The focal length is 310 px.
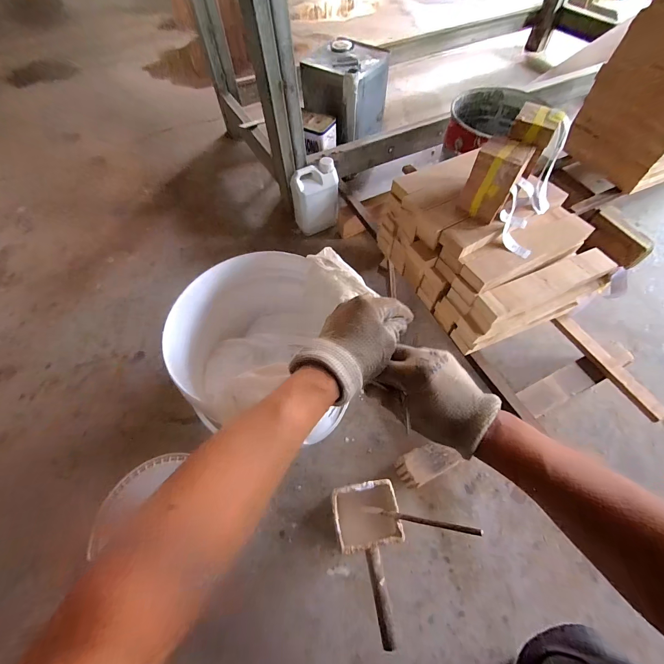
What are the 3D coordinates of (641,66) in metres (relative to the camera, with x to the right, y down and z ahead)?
(0.847, -0.727, 0.851)

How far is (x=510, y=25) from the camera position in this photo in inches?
64.78

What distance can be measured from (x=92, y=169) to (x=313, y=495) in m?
1.541

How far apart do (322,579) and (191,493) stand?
56.2 cm

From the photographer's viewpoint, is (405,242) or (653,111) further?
(653,111)

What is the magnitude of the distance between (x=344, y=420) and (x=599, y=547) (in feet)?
1.783

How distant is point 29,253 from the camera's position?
41.54 inches

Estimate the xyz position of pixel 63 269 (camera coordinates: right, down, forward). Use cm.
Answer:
(-88.3, -20.7, 102.2)

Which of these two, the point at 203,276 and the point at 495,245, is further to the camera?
the point at 495,245

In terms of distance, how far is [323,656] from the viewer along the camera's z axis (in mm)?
566

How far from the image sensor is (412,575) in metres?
0.628

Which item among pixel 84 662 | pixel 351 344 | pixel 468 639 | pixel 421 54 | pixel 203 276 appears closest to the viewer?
pixel 84 662

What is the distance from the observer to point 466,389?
0.313 metres

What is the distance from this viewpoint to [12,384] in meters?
0.844

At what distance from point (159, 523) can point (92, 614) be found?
48 millimetres

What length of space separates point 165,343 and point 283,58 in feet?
2.385

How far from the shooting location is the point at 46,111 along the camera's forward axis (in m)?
1.589

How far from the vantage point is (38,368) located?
870 mm

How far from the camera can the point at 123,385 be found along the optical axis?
84.6 cm

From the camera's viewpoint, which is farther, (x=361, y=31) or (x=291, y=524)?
(x=361, y=31)

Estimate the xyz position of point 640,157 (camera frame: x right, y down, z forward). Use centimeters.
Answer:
(90.3, -51.0, 90.9)

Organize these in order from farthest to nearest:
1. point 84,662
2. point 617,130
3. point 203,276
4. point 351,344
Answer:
1. point 617,130
2. point 203,276
3. point 351,344
4. point 84,662

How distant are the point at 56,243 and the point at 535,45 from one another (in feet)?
8.148
